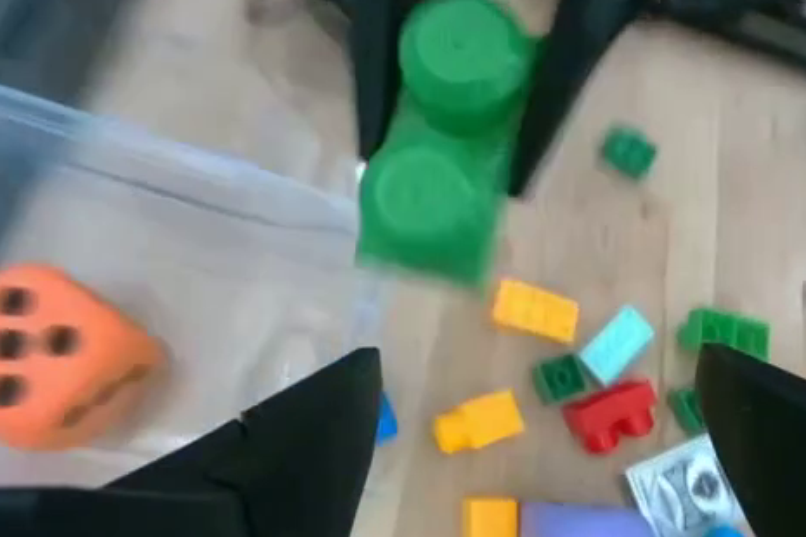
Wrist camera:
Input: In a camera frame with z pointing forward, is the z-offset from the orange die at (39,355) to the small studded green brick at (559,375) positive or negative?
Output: positive
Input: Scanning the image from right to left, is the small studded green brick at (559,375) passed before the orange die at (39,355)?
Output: yes
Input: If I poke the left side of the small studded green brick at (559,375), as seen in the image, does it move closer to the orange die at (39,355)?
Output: no
